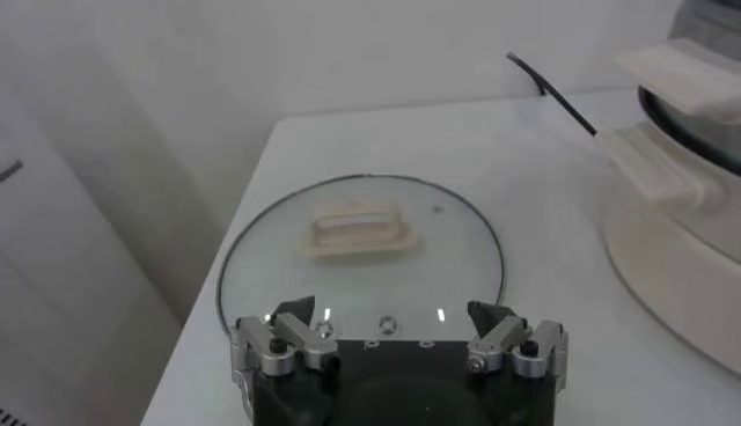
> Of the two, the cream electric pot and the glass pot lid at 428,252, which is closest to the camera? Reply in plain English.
The cream electric pot is closer to the camera.
